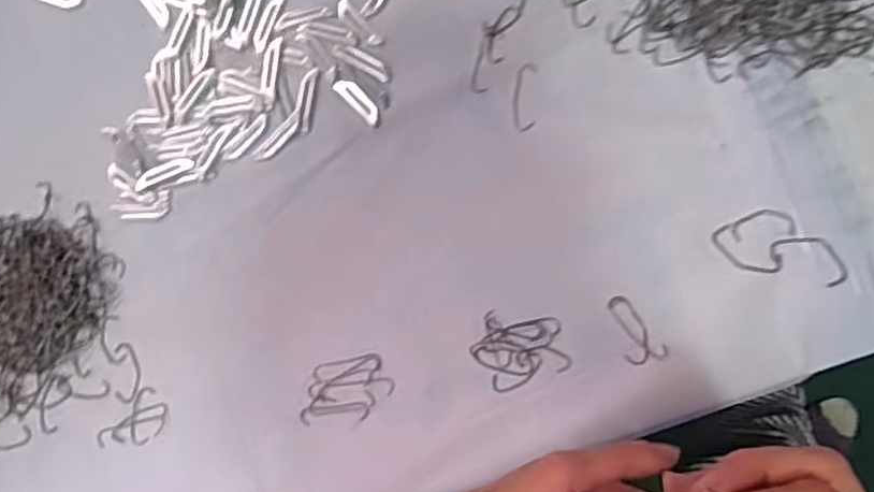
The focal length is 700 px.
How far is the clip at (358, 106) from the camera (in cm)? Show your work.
Edges: (335, 81), (378, 123)
Real span ≈ 3.8 cm
Apparent span = √((378 − 335)² + (123 − 81)²) = 60 px
Distance = focal length × real span ÷ apparent span = 700 × 3.8 ÷ 60 = 44.3 cm
